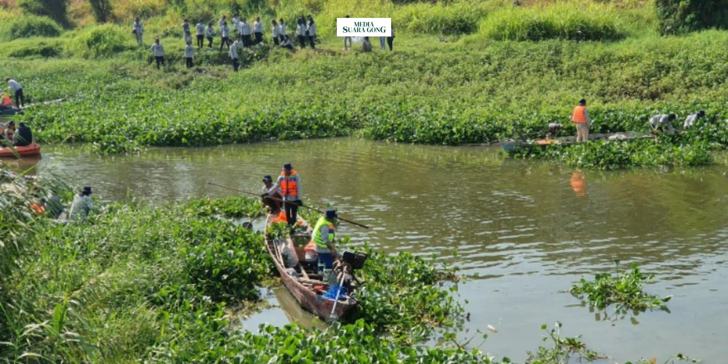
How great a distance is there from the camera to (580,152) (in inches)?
898

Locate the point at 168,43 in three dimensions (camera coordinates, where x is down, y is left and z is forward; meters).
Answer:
(-6.05, 8.55, 40.78)

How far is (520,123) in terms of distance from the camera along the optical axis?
25.7m

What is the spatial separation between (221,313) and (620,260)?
270 inches

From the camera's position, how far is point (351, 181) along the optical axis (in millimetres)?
22016

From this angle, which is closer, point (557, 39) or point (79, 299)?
point (79, 299)

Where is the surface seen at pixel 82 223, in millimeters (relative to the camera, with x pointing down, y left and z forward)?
(677, 4638, 15383)

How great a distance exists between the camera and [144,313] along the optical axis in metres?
10.5

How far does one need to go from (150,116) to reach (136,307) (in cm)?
1898

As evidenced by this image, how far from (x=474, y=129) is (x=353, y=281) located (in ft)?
44.4

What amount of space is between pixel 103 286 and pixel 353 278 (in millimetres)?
4304

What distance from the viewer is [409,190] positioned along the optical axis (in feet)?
68.4

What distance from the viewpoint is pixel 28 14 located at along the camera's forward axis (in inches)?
1911

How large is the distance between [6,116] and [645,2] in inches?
1282

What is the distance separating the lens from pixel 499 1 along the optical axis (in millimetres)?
40594

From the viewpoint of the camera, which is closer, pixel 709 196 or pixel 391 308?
pixel 391 308

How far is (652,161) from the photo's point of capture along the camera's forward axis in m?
22.2

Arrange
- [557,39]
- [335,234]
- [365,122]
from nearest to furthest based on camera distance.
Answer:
[335,234]
[365,122]
[557,39]

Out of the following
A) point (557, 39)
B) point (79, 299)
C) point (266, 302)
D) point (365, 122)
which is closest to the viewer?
point (79, 299)

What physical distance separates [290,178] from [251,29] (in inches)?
947

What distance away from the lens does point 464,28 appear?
126 feet

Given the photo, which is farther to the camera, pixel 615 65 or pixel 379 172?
pixel 615 65

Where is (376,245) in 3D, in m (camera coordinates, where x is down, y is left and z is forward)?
(1.11, -0.22, 16.34)
